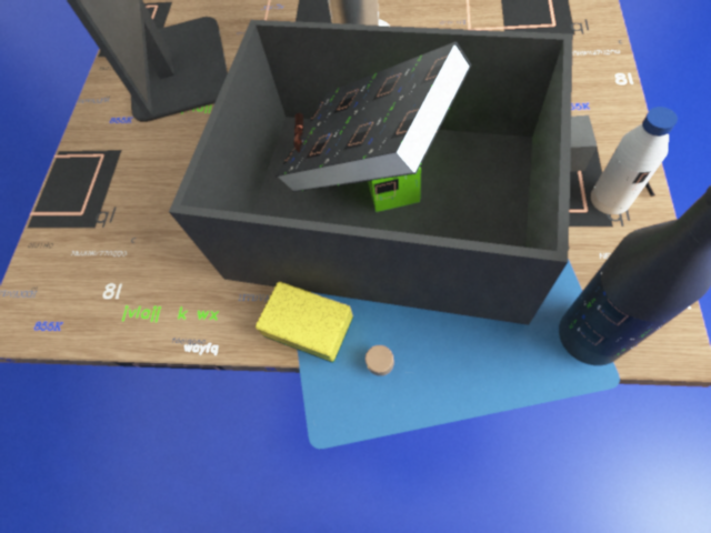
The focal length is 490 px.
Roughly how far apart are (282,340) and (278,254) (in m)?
0.11

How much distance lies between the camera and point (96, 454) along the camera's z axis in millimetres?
1430

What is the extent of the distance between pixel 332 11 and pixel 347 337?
19.03 inches

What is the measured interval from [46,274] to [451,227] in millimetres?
579

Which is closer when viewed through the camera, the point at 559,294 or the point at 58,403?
the point at 559,294

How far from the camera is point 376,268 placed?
53.6 cm

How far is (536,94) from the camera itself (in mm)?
644

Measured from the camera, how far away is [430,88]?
0.49 m

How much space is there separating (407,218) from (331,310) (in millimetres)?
178

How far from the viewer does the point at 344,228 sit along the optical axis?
1.587 feet

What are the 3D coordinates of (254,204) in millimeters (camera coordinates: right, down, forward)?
(-146, -90, 711)

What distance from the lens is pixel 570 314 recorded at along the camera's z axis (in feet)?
1.78

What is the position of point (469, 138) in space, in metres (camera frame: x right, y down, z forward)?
(0.169, -0.190, 0.726)

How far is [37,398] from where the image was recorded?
5.009ft

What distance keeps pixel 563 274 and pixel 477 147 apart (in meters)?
0.23

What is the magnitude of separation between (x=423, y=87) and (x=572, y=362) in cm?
35.4

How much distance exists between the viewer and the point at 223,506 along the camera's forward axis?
4.365 feet

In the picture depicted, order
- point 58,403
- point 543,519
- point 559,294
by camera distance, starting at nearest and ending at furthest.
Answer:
point 559,294 < point 543,519 < point 58,403

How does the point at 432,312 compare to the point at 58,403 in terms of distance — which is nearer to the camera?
the point at 432,312

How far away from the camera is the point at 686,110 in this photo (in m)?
1.75

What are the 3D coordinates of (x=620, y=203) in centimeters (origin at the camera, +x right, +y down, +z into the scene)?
(33.9, -8.0, 62.5)

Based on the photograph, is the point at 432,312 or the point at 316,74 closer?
the point at 432,312

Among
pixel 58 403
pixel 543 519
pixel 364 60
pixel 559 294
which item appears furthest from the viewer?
pixel 58 403
